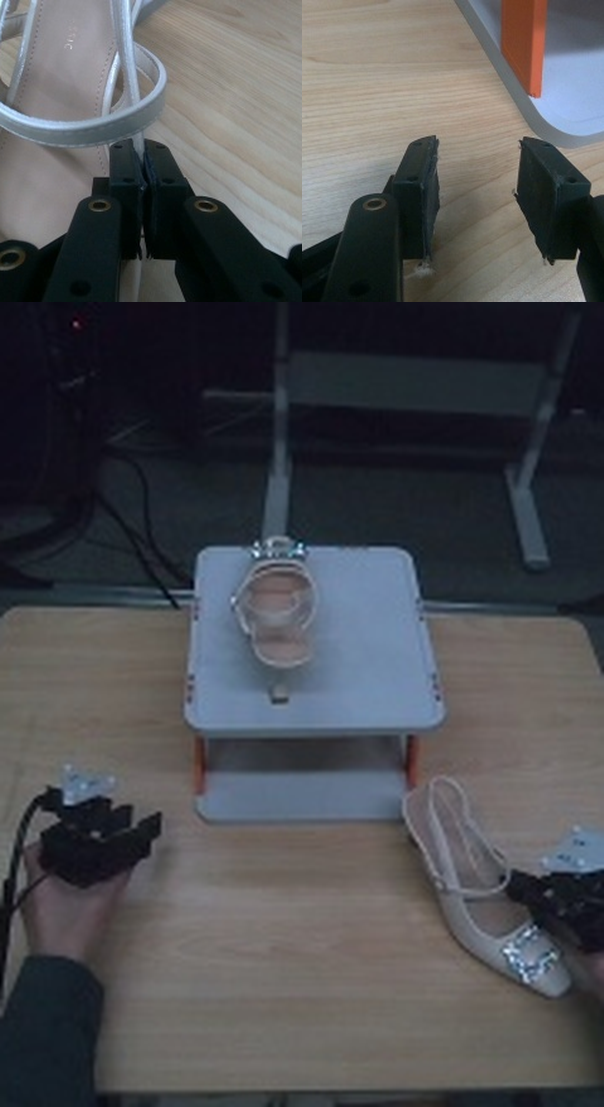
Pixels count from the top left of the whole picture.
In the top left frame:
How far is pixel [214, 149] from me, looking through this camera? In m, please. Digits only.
0.161
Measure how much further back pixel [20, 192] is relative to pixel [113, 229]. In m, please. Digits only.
0.055
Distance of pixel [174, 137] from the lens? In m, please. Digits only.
0.160
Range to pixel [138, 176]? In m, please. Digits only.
0.084
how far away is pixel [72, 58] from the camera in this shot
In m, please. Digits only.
0.160
